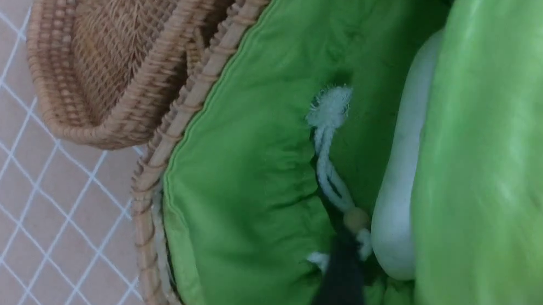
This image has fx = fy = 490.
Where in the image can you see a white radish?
(400, 191)

